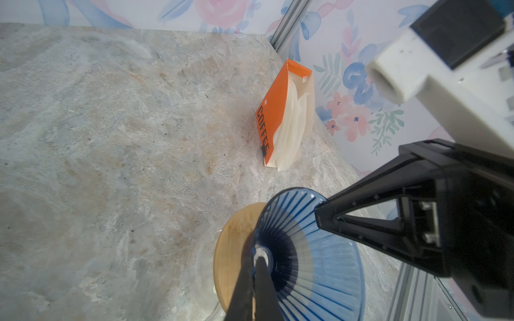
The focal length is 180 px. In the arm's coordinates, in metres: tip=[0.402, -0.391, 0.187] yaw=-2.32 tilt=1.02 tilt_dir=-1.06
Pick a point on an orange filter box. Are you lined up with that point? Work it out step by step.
Orange filter box: pixel (280, 122)
Going straight down, the gripper lands at: (218, 267)
Error right in the picture ≈ 0.104 m
Error up in the picture ≈ 0.199 m
Picture right, in the arm's axes = (cos(yaw), sin(yaw)) = (cos(-2.32), sin(-2.32)) = (-0.681, -0.732)
Picture up, in the arm's axes = (-sin(yaw), cos(yaw)) = (0.732, -0.681)
Move = error right × picture right + error up × picture up = 0.104 × (-0.681, -0.732) + 0.199 × (0.732, -0.681) = (0.075, -0.212) m
Goal = tip + move = (0.402, -0.391) + (0.075, -0.212) = (0.477, -0.603) m
Length of the move = √(0.075² + (-0.212)²) = 0.225 m
Lined up (within 0.02 m)? 0.225 ≥ 0.02, so no
